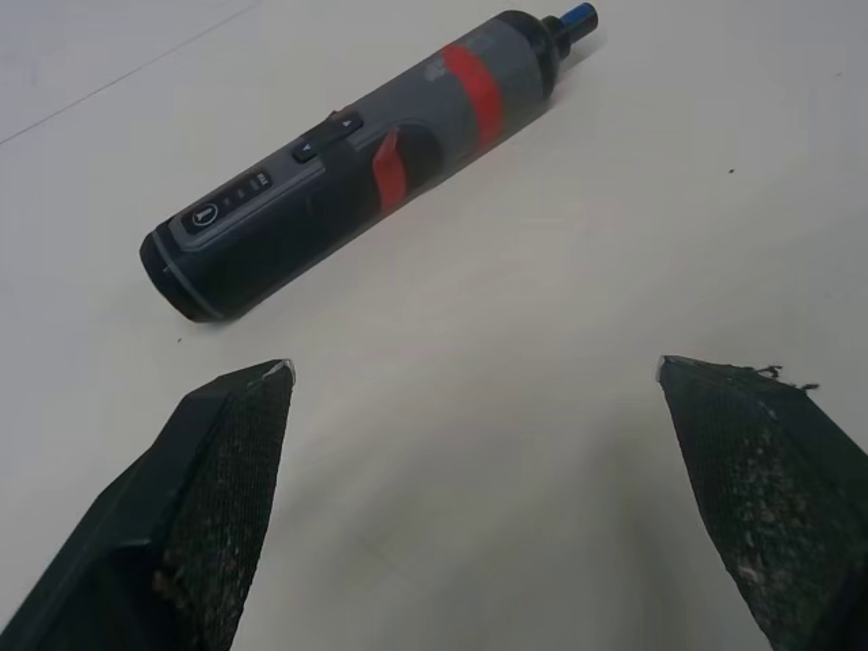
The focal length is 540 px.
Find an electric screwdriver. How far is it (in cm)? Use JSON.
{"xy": [236, 244], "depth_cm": 16.0}
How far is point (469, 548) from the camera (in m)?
0.119
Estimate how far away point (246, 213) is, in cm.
15.9
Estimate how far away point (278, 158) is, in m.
0.164
